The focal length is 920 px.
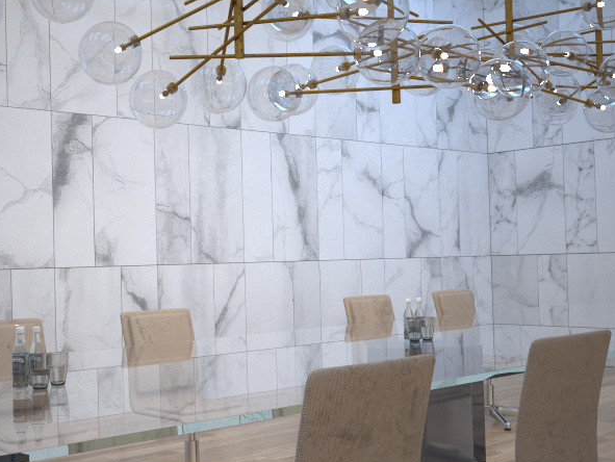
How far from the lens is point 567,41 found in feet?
18.4

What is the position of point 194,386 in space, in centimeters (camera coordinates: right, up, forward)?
(-39, -54, 317)

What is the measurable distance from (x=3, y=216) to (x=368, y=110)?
174 inches

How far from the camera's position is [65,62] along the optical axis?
734cm

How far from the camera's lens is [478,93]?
4211 millimetres

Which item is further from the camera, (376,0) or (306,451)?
(376,0)

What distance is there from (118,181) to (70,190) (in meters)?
0.47

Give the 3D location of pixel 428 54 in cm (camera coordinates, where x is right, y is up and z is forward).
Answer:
(52, 77, 408)

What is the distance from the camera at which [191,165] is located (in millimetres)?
8220

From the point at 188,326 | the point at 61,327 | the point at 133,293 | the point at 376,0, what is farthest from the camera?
the point at 133,293

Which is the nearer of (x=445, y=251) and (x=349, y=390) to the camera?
(x=349, y=390)

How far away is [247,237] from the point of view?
8.65 meters

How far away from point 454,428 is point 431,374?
6.64ft

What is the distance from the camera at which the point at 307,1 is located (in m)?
4.51

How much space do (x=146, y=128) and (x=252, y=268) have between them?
171 centimetres

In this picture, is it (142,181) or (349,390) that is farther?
(142,181)

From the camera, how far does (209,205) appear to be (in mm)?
8341

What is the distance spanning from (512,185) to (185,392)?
345 inches

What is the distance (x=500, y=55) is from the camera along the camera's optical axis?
15.0 ft

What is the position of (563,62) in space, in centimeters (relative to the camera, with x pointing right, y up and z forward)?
(152, 100, 562)

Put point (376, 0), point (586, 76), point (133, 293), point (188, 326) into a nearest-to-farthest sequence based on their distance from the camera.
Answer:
1. point (376, 0)
2. point (188, 326)
3. point (133, 293)
4. point (586, 76)

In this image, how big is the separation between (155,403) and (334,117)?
23.0ft

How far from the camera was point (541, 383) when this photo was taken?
3.02m
